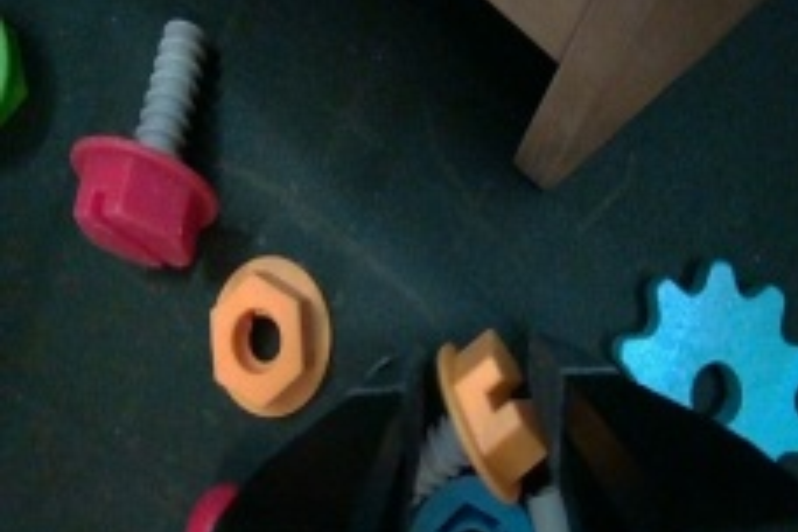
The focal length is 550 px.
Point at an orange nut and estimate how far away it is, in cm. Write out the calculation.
Pixel: (239, 302)
Opposite edges: (211, 336), (330, 336)
Size in the image = 330 − 211 = 119 px
True size ≈ 2.6 cm
Depth = focal length × true size / size in the image = 550 × 2.6 / 119 = 12.0 cm
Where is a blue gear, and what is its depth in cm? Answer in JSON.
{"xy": [715, 323], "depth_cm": 13.1}
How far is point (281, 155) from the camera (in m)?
0.129
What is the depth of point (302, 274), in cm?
12.7
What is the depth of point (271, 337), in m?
0.130
